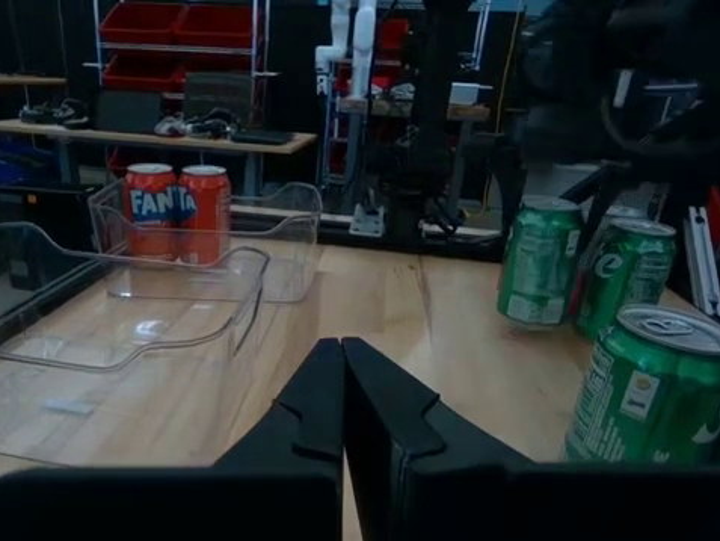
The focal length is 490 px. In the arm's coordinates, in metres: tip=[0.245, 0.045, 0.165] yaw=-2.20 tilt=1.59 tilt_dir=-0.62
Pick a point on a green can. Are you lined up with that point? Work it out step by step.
Green can: pixel (547, 228)
Where the gripper would land if lowered straight down: below the picture
Gap right in the picture: about 0.236 m
Gap up in the picture: about 0.359 m
Picture right, in the arm's axes = (cos(yaw), sin(yaw)) = (cos(-2.20), sin(-2.20)) = (-0.589, -0.808)
Picture up, in the arm's axes = (-sin(yaw), cos(yaw)) = (0.808, -0.589)
Move = gap right * picture right + gap up * picture up = 0.236 * (-0.589, -0.808) + 0.359 * (0.808, -0.589) = (0.151, -0.402) m
Target = tip + move = (0.245, 0.045) + (0.151, -0.402) = (0.396, -0.357) m
Length of the move = sqrt(0.151^2 + (-0.402)^2) = 0.429 m
Lined up (within 0.02 m)? 0.429 >= 0.02, so no
